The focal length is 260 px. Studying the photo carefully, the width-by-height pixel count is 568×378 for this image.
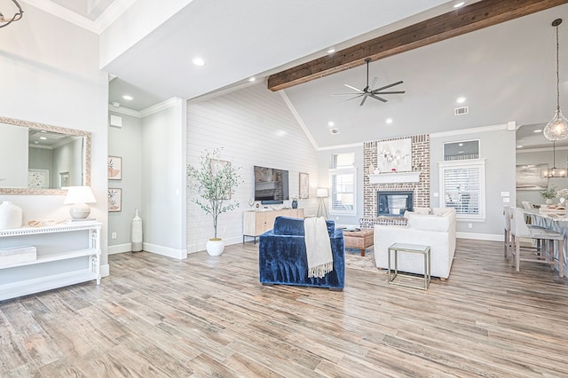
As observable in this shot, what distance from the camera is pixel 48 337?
7.57ft

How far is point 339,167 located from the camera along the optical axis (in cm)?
992

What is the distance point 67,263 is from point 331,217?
7.91 m

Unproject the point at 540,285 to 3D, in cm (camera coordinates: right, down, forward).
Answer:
(345, 130, 354)

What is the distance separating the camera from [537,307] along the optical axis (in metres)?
2.87

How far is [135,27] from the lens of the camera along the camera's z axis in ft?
10.9

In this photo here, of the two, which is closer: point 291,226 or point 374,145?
point 291,226

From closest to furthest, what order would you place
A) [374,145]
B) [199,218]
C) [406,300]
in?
[406,300] < [199,218] < [374,145]

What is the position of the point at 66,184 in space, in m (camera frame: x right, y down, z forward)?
(-3.12, -0.07, 3.76)

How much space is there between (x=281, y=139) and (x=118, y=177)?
4.58 metres

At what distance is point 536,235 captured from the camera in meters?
4.00

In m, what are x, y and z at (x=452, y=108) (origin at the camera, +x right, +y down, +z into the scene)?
(4.53, -2.16, 7.07)

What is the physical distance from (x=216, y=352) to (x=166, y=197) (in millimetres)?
4048

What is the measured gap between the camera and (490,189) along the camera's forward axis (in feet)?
23.8

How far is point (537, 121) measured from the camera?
680 centimetres

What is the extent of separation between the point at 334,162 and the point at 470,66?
5.06m

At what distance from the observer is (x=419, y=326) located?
2.47 metres

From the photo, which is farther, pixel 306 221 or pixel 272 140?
pixel 272 140

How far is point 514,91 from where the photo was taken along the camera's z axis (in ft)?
20.4

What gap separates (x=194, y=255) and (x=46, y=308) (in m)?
2.59

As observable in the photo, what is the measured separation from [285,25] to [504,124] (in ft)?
23.7

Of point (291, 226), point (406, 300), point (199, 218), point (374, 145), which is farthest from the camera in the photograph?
point (374, 145)

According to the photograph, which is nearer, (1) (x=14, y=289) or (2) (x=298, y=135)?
(1) (x=14, y=289)
